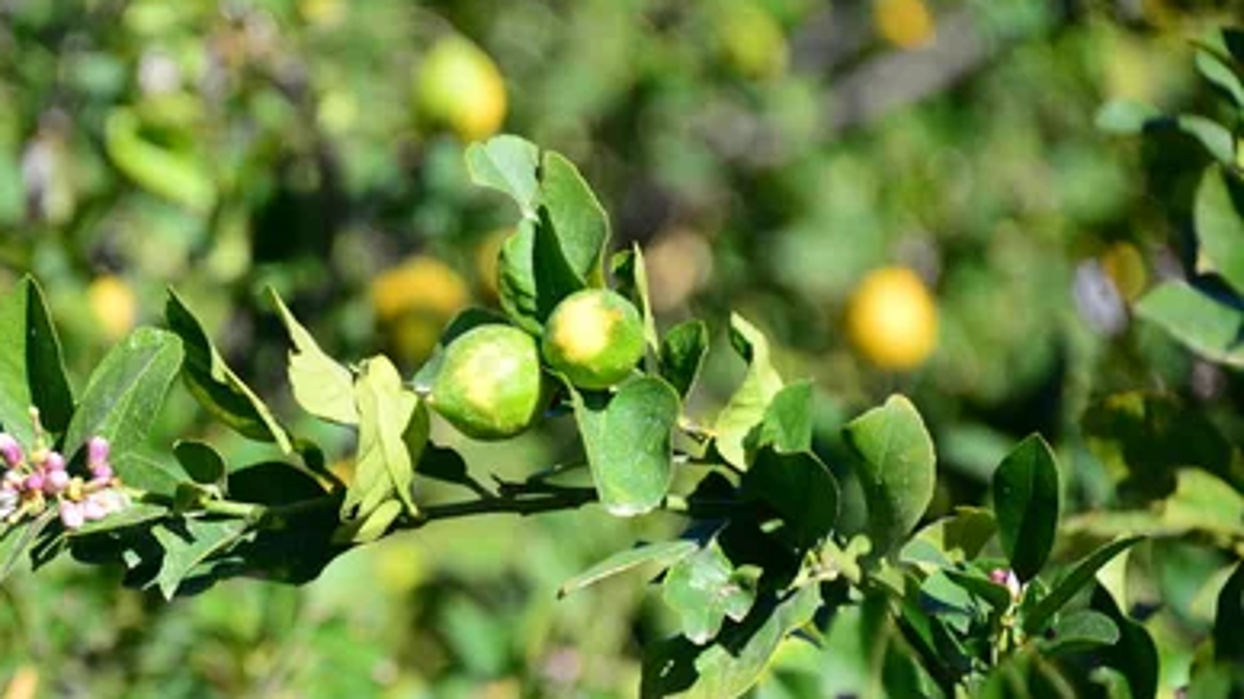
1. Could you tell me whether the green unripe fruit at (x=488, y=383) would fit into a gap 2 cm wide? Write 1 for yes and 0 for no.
0
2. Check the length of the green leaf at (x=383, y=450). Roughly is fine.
I'd put the green leaf at (x=383, y=450) at 6 cm.
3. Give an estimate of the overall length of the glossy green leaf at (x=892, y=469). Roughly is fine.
Best guess, 5 cm.
